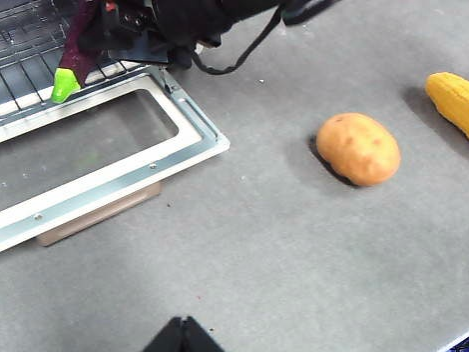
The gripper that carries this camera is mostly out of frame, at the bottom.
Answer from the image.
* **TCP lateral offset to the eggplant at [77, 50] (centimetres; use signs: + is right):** -11
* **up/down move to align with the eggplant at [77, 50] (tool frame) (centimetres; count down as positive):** -9
